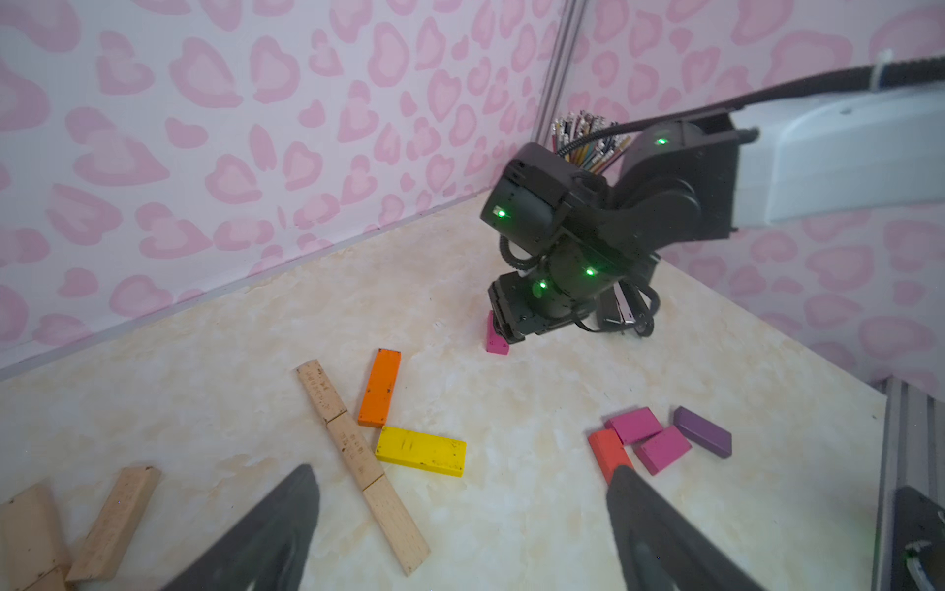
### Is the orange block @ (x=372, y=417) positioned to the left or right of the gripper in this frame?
Left.

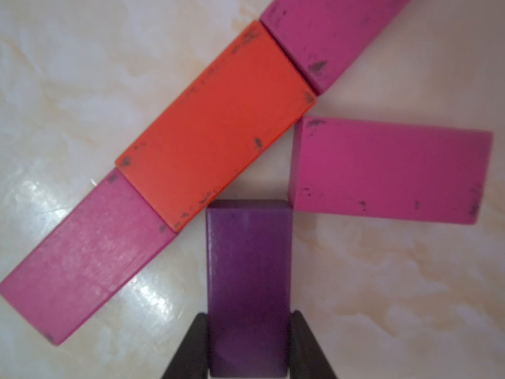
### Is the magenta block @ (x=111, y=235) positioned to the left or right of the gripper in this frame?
Left.

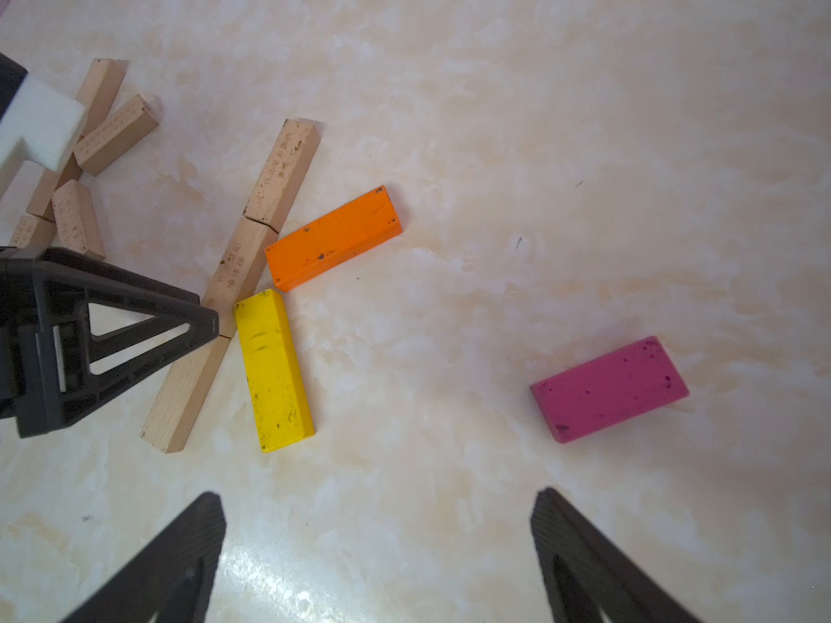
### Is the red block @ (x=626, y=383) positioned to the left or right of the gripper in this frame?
Right.

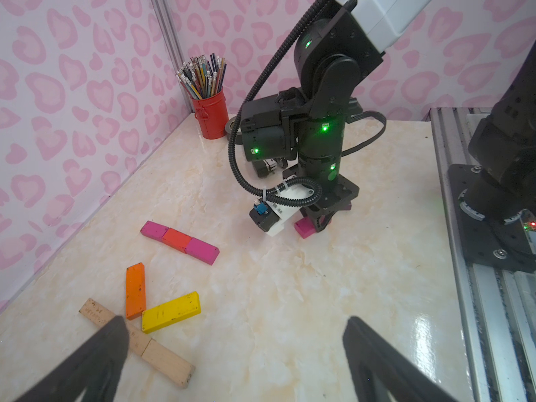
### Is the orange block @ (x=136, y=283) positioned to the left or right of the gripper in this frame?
Left.

